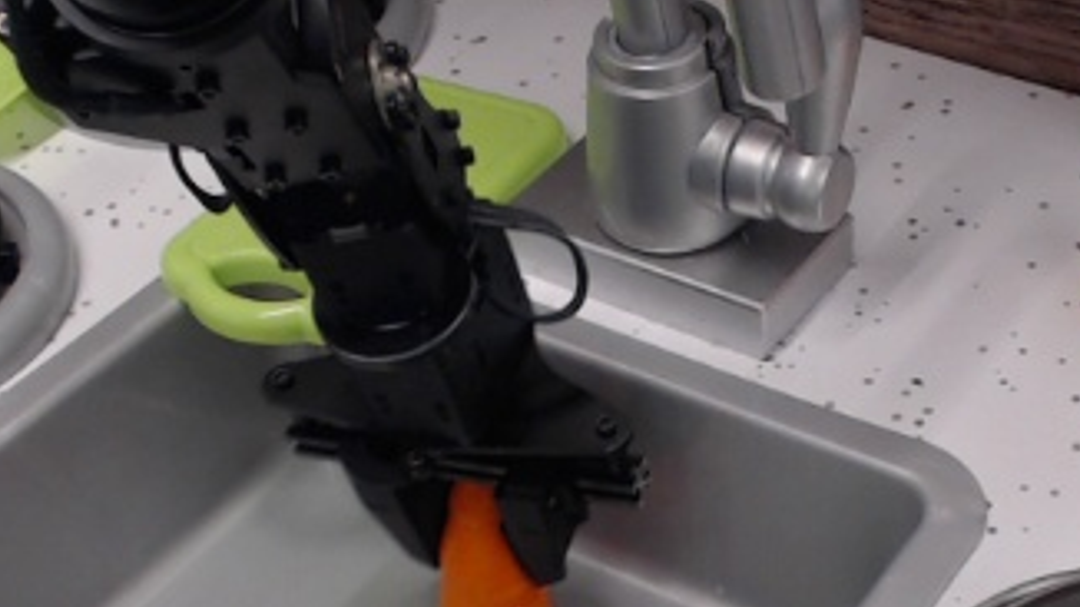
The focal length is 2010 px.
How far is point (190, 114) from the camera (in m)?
0.40
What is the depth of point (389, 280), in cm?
47.2
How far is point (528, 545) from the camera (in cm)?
54.4
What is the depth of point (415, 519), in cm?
55.9
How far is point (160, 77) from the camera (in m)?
0.38
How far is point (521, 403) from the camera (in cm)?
52.1
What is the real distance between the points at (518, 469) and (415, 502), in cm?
4.5
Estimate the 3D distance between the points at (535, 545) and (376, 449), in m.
0.05
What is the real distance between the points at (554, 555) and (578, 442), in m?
0.05
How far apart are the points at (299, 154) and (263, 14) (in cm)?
6.7
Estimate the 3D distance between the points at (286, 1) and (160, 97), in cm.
4.4
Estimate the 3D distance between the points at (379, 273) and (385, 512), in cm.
9.8
